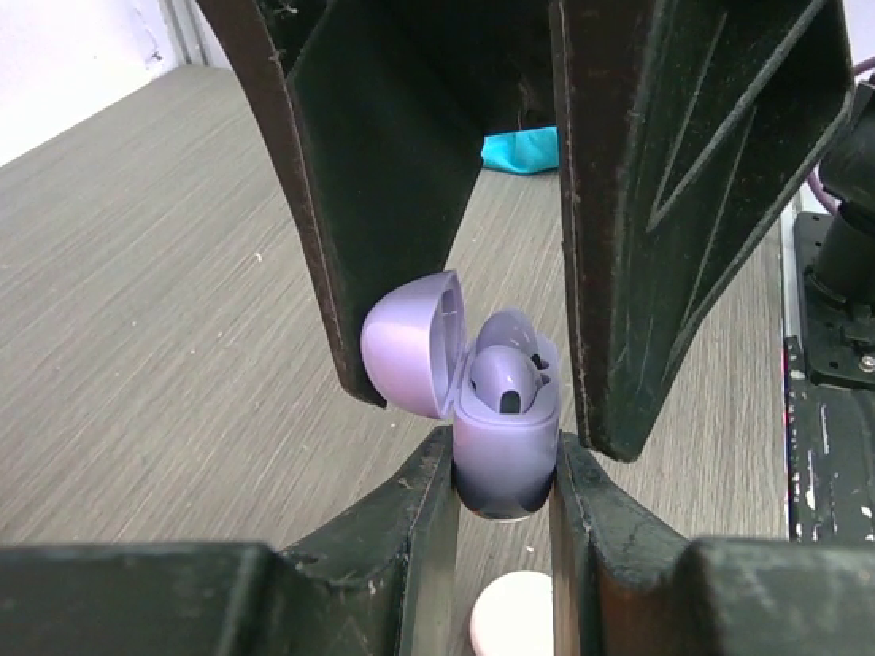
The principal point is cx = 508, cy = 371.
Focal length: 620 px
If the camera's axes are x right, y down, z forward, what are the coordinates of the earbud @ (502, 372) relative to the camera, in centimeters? [-0.1, 0.0, 11.2]
